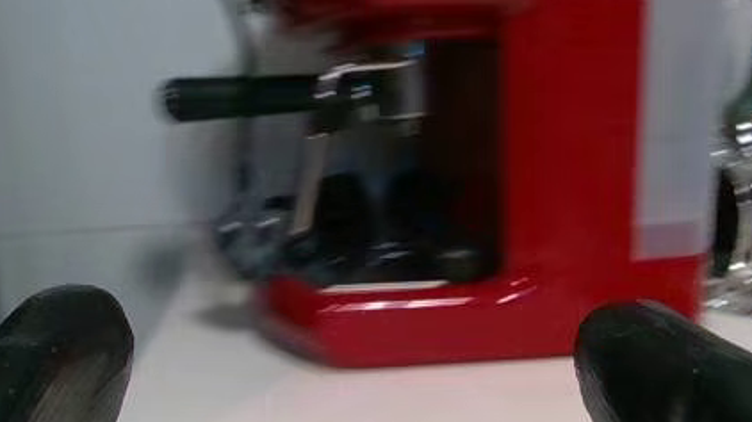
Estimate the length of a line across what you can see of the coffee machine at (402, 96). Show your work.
Real size ≈ 31.0 cm
Endpoints: (164, 96), (717, 96)
Apparent size = 717 - 164 = 553 px
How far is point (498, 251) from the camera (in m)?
0.39
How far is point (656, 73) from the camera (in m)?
0.36
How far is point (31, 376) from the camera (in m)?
0.07
